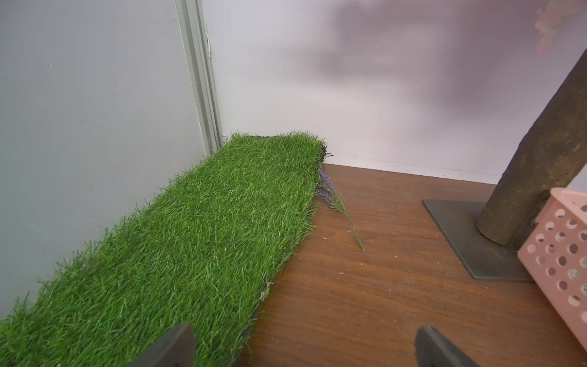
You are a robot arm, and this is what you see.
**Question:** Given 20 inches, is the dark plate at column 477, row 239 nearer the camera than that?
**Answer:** Yep.

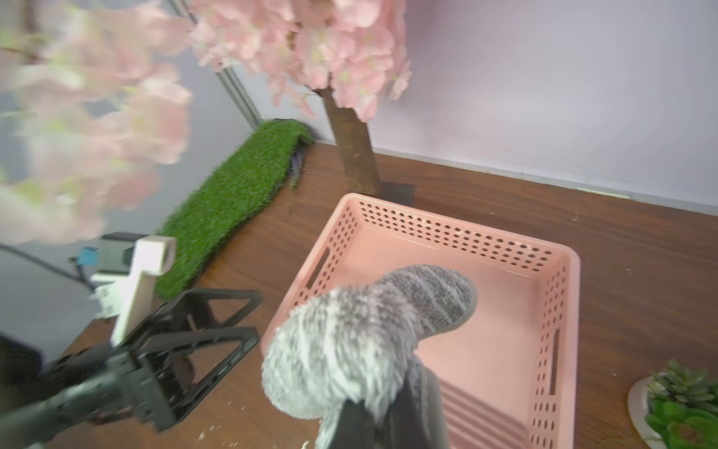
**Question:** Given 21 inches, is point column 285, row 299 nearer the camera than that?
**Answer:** Yep.

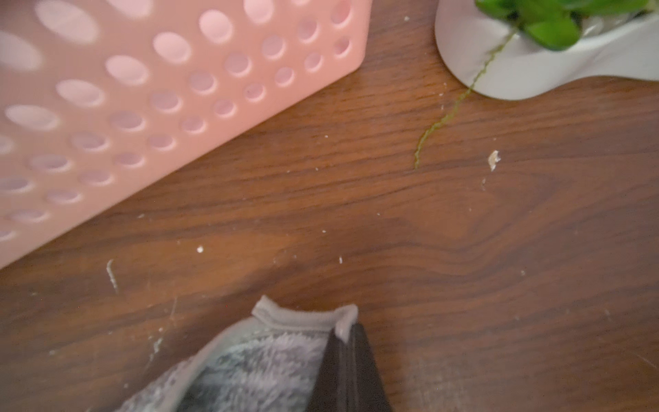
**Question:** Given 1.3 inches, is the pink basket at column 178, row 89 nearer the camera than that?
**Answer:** Nope.

